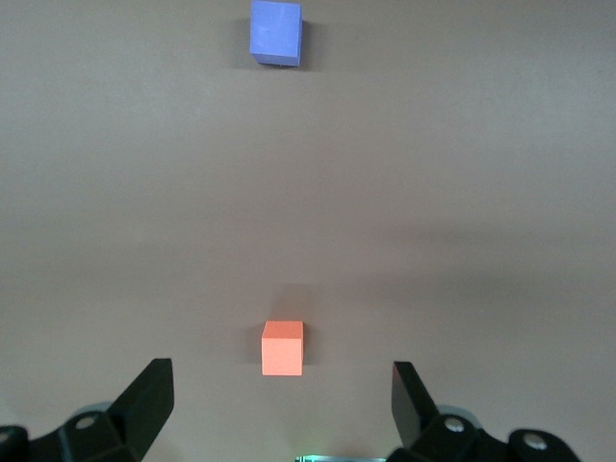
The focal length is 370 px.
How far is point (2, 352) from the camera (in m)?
0.632
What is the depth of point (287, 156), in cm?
54.8
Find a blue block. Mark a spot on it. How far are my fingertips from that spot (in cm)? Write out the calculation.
Where the fingertips would meet: at (285, 368), depth ≈ 16.4 cm
Blue block: at (274, 21), depth ≈ 45.1 cm
Ahead = object depth − fingertip depth = 45.1 − 16.4 = 28.7 cm
Right of the fingertips ≈ -3.3 cm
Down from the fingertips ≈ -31.7 cm
Straight-line distance = √(ahead² + right² + down²) = √(28.7² + (-3.3)² + (-31.7)²) = 42.9 cm
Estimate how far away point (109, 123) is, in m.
0.540
